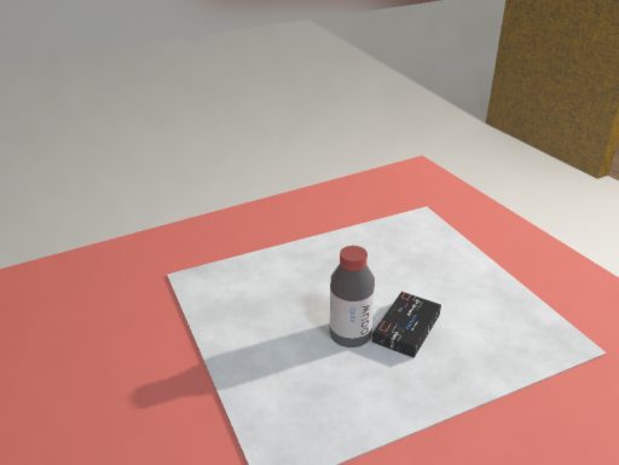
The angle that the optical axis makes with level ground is 33 deg.
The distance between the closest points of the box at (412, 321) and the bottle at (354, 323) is 0.004 metres.
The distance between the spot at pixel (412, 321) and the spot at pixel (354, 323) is 0.077 metres.
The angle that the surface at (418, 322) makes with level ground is 0 deg.
